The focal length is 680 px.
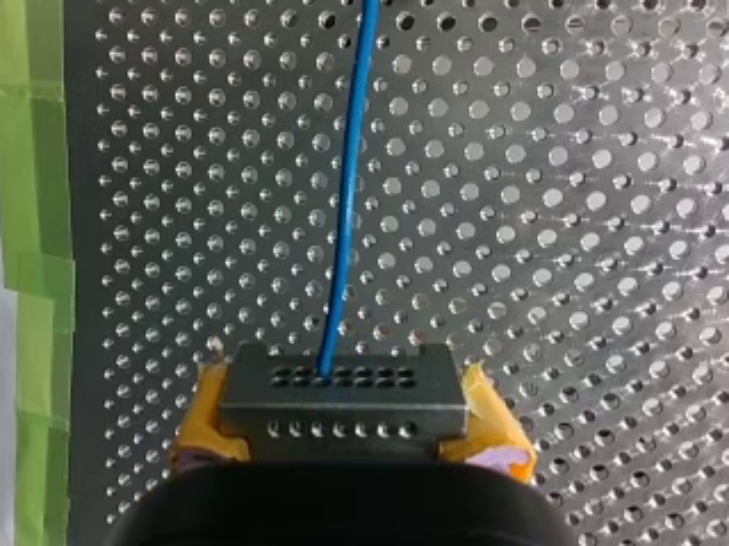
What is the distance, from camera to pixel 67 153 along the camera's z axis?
0.399 m

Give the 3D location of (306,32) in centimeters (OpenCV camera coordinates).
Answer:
(-3.0, -12.3, 35.6)

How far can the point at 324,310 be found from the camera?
0.383 meters

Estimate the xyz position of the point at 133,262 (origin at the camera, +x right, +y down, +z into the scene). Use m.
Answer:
(-0.138, -0.006, 0.403)

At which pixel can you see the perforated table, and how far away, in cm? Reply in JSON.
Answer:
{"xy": [586, 228], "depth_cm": 34.4}

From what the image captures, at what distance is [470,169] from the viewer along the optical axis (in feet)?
1.150

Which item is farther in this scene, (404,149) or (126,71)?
(126,71)

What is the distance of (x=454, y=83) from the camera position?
34.4 cm

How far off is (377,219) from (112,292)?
0.170m

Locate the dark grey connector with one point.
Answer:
(342, 385)

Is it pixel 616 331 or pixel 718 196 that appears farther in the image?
pixel 616 331

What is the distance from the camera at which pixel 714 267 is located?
1.099ft

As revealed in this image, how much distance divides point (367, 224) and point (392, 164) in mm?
34

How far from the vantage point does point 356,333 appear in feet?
1.248

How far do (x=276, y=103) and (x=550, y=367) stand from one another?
0.200m

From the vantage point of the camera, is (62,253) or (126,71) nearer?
(126,71)

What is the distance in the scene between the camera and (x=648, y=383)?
0.352 metres

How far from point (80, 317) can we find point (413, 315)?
20.8 centimetres

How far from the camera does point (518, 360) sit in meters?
0.364

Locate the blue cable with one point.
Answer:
(349, 205)
